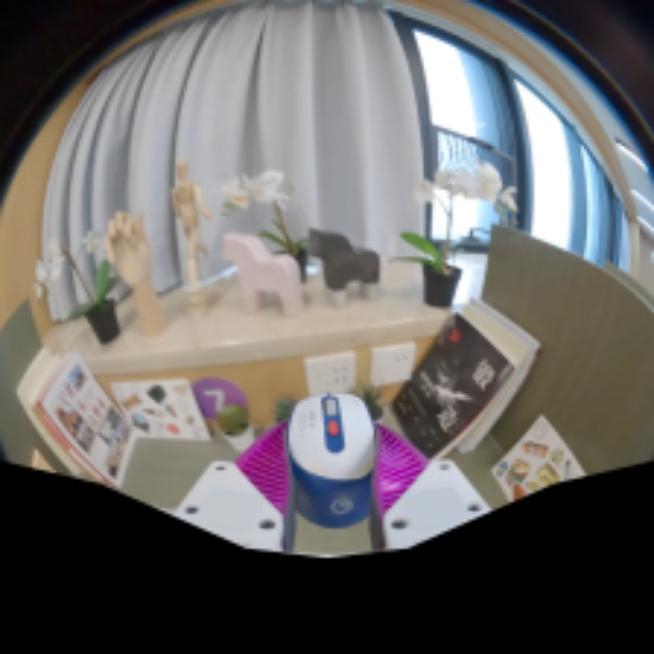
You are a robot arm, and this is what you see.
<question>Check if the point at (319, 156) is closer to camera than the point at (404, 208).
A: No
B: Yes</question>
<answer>B</answer>
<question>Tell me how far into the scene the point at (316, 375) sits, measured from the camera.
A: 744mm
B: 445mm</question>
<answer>B</answer>
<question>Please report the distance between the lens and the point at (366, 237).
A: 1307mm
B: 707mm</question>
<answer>B</answer>
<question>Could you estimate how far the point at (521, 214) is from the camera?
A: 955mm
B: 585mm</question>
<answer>A</answer>
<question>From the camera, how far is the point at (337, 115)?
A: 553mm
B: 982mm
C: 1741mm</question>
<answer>A</answer>
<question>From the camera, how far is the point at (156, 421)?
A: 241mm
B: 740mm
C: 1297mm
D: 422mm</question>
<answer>D</answer>
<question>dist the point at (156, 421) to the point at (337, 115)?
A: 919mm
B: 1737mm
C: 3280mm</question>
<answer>A</answer>
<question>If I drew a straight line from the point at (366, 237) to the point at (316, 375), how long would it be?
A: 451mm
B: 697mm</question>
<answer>A</answer>
